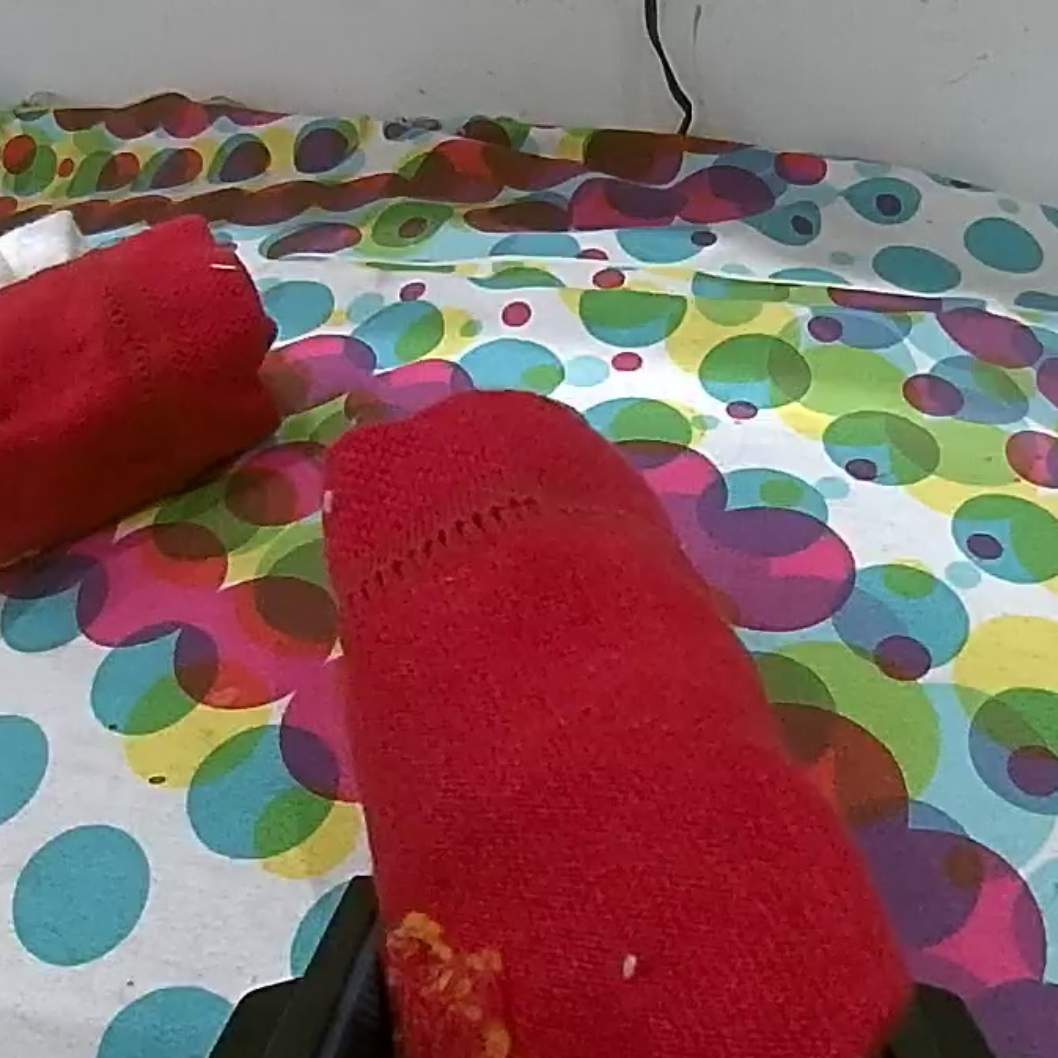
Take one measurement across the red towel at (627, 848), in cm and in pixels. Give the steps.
Physical span ~ 4.9 cm
Opposite edges: (373, 865), (847, 834)
Span in the image = sqrt((847 - 373)**2 + (865 - 834)**2) = 475 px
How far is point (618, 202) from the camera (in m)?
0.258
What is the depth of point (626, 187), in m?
0.263
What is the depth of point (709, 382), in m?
0.204
